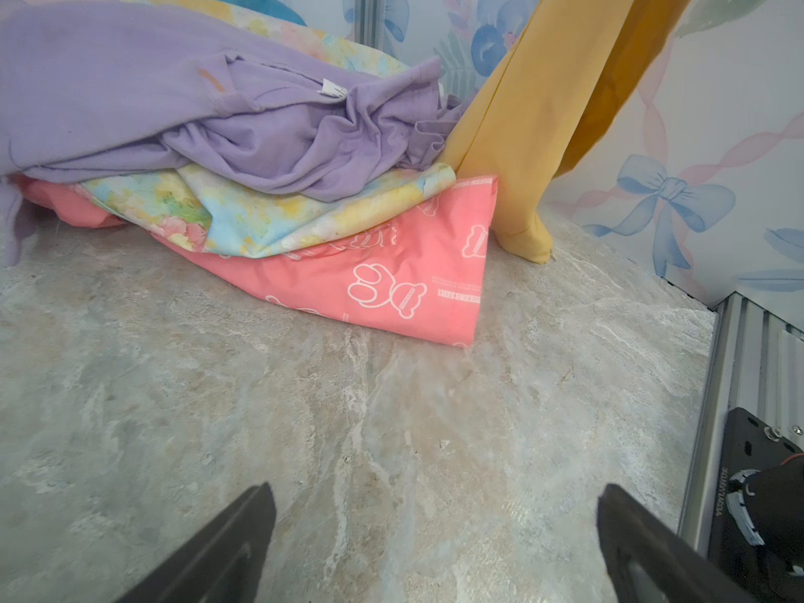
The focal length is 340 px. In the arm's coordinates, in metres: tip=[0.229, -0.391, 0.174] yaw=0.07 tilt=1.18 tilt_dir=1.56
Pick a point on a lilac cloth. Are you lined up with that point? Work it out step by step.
Lilac cloth: pixel (118, 89)
Going straight down, the gripper lands at: (383, 567)
Error right in the image: about -0.211 m
Error up in the image: about 0.235 m
Image right, in the arm's axes = (cos(yaw), sin(yaw)) = (cos(0.07), sin(0.07)) = (0.998, 0.070)
Image up, in the arm's axes = (-sin(yaw), cos(yaw)) = (-0.070, 0.998)
Move = error right * image right + error up * image up = -0.211 * (0.998, 0.070) + 0.235 * (-0.070, 0.998) = (-0.227, 0.220) m
Target = tip + move = (0.229, -0.391) + (-0.227, 0.220) = (0.002, -0.171) m
Length of the move = sqrt((-0.227)^2 + 0.220^2) = 0.316 m
Lined up (within 0.02 m)? 0.316 >= 0.02, so no
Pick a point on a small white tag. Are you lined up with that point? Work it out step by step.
Small white tag: pixel (333, 91)
Going straight down, the gripper lands at: (383, 567)
Error right in the image: about -0.088 m
Error up in the image: about 0.334 m
Image right, in the arm's axes = (cos(yaw), sin(yaw)) = (cos(0.07), sin(0.07)) = (0.998, 0.070)
Image up, in the arm's axes = (-sin(yaw), cos(yaw)) = (-0.070, 0.998)
Move = error right * image right + error up * image up = -0.088 * (0.998, 0.070) + 0.334 * (-0.070, 0.998) = (-0.111, 0.327) m
Target = tip + move = (0.229, -0.391) + (-0.111, 0.327) = (0.118, -0.064) m
Length of the move = sqrt((-0.111)^2 + 0.327^2) = 0.345 m
Lined up (within 0.02 m)? 0.345 >= 0.02, so no
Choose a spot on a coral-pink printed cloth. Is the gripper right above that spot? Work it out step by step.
Coral-pink printed cloth: pixel (397, 279)
Going straight down, the gripper lands at: (383, 567)
Error right in the image: about -0.009 m (as if seen from straight overhead; perspective puts the point's pixel right of the landing spot)
Error up in the image: about 0.193 m
Image right, in the arm's axes = (cos(yaw), sin(yaw)) = (cos(0.07), sin(0.07)) = (0.998, 0.070)
Image up, in the arm's axes = (-sin(yaw), cos(yaw)) = (-0.070, 0.998)
Move = error right * image right + error up * image up = -0.009 * (0.998, 0.070) + 0.193 * (-0.070, 0.998) = (-0.022, 0.192) m
Target = tip + move = (0.229, -0.391) + (-0.022, 0.192) = (0.207, -0.199) m
Length of the move = sqrt((-0.022)^2 + 0.192^2) = 0.193 m
Lined up (within 0.02 m)? 0.193 >= 0.02, so no
